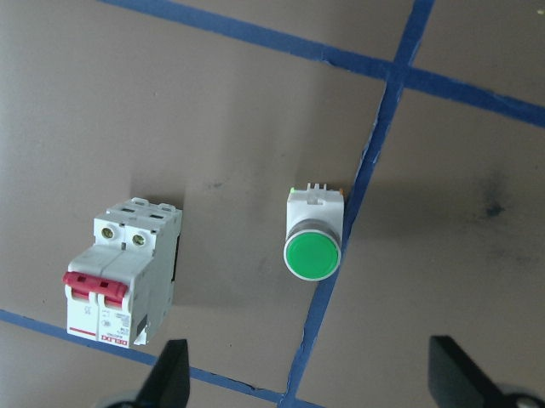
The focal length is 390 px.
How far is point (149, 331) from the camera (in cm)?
23.8
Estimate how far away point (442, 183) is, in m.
0.23
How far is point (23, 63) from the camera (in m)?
0.24
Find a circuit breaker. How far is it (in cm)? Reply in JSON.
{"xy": [122, 272], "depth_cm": 19.9}
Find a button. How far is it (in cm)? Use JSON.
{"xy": [314, 240], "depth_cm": 18.4}
